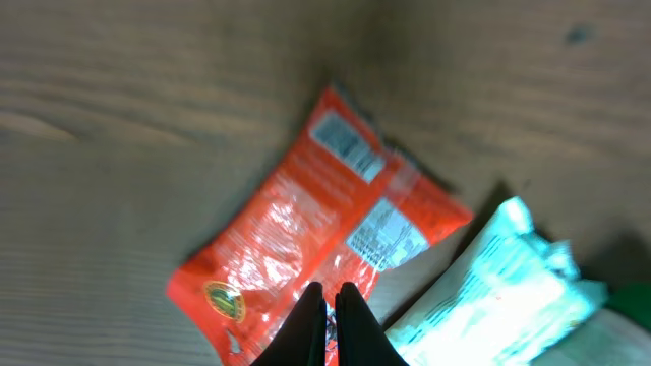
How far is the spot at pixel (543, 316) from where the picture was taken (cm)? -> 18.1 cm
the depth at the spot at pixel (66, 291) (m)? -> 0.211 m
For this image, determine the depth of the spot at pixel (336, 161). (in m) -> 0.175 m
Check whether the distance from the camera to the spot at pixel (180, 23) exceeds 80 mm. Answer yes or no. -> yes
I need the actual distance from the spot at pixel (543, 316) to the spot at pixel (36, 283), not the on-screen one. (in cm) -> 30.9 cm
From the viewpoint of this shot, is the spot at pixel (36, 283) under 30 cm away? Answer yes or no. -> yes
